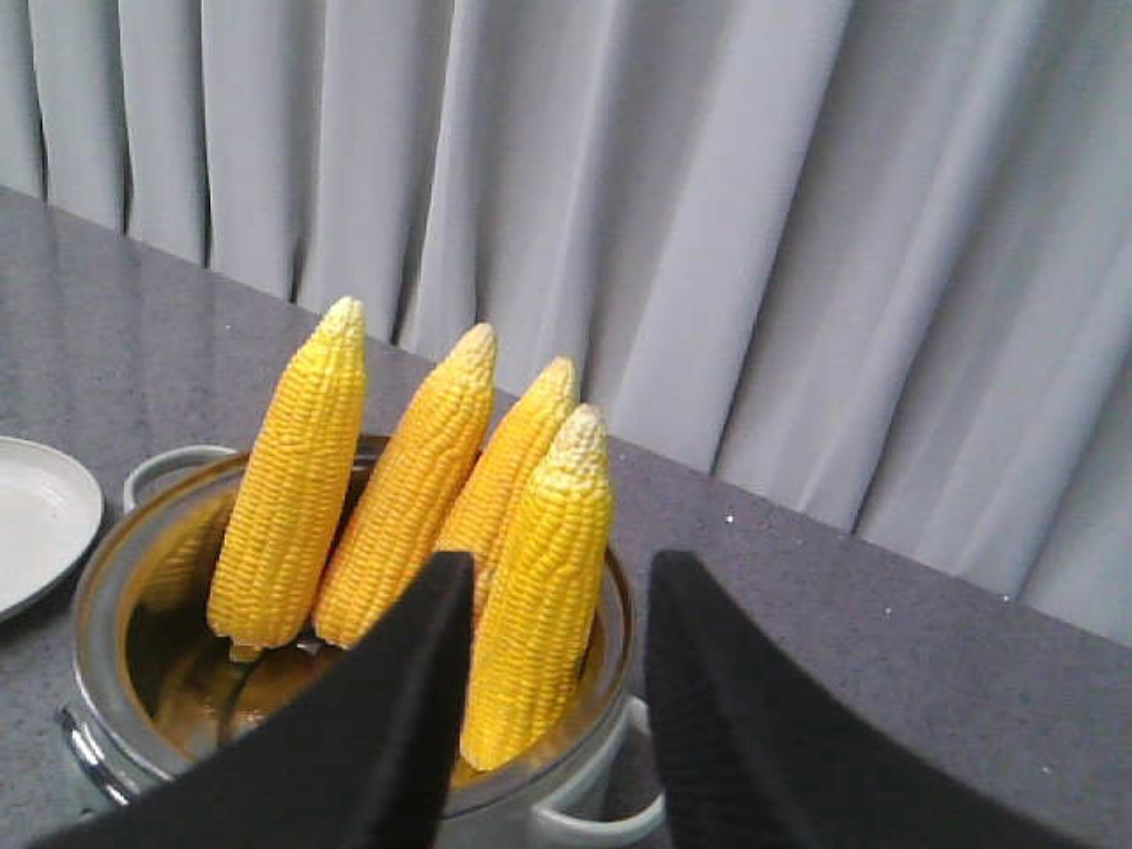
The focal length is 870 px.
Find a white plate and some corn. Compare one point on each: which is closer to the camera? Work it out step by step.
White plate: at (48, 496), depth ≈ 57.9 cm
Corn: at (533, 637), depth ≈ 37.7 cm
Depths: 37.7 < 57.9
Answer: corn
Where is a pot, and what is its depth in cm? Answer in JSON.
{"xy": [163, 699], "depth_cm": 41.1}
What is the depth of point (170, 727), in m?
0.405
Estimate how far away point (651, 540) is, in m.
0.671
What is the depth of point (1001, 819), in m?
0.062
